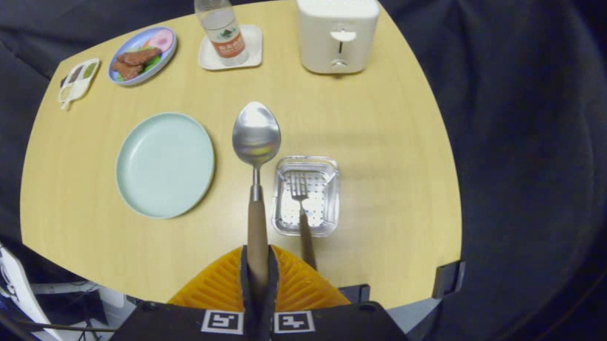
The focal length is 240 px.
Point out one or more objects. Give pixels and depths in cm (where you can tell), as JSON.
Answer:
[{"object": "small white dish", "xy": [78, 80], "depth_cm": 39.2}, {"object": "spoon", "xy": [257, 135]}, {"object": "pale green plate", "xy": [164, 164], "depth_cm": 36.3}, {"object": "wooden table", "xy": [388, 170], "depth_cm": 38.1}, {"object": "white toaster", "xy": [336, 19], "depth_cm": 27.0}, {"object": "wire cutlery holder", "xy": [307, 195]}]

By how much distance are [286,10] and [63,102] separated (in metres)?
0.716

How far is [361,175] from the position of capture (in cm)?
37.8

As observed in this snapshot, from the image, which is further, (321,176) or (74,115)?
(74,115)

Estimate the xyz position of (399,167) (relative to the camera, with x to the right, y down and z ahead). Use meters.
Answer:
(0.164, -0.002, 0.383)

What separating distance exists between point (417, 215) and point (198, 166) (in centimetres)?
38.0

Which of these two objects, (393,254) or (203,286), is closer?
(203,286)

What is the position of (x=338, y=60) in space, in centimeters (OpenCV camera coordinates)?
(6.9, -21.4, 36.6)

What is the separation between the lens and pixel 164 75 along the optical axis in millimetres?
418

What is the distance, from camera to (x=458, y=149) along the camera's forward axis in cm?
71.9

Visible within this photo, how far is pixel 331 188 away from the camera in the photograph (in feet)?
1.147

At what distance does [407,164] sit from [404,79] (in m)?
0.208

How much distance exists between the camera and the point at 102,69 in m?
0.423

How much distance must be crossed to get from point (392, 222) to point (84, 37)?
1141 millimetres

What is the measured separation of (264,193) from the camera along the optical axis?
363mm

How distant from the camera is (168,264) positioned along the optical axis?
12.76 inches

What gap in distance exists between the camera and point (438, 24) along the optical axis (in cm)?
62.1

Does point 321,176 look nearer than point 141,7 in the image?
Yes
